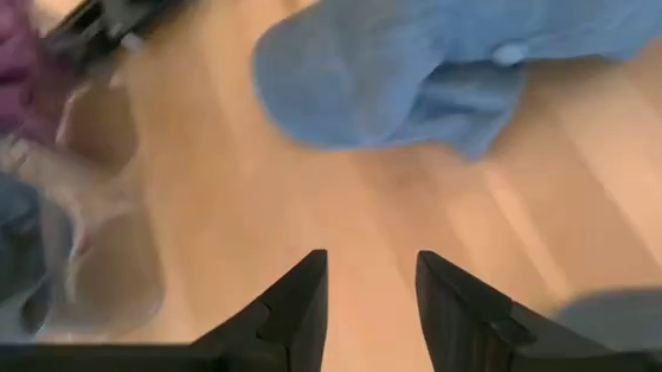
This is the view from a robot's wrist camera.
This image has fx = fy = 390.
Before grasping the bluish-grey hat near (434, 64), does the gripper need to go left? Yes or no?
no
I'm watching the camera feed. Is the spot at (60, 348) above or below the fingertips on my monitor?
below
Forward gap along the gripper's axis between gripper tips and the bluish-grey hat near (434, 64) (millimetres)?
129 mm
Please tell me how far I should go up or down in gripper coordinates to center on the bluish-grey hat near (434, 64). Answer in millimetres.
up: 57 mm
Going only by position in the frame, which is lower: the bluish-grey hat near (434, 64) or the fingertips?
the fingertips
